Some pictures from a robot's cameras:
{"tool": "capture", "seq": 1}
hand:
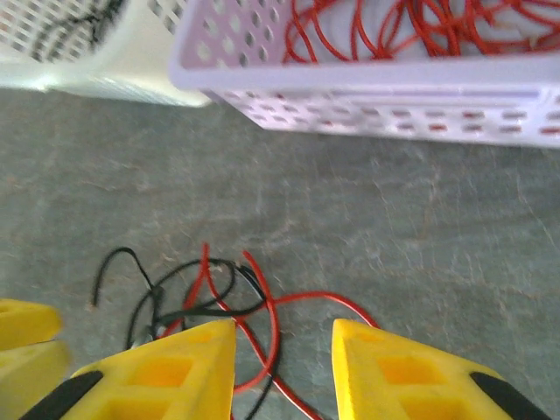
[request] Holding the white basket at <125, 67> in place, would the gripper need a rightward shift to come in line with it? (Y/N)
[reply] N
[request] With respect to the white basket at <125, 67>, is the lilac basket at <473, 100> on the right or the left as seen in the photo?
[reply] right
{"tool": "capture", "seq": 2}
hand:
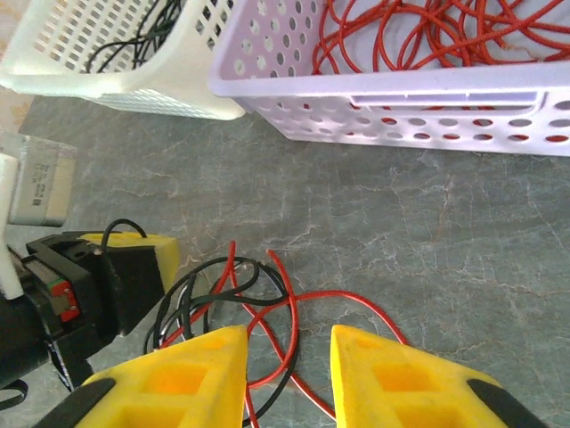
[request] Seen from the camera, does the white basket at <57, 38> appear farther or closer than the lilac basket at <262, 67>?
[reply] farther
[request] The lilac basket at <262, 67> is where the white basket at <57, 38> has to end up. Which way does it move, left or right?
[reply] right
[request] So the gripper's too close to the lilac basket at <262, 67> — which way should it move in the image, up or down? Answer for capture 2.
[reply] down
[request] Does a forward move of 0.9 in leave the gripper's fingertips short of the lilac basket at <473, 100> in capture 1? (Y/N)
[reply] Y
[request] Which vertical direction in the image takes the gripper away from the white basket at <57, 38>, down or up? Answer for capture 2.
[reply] down
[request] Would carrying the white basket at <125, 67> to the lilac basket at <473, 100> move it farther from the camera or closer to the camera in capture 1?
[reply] closer
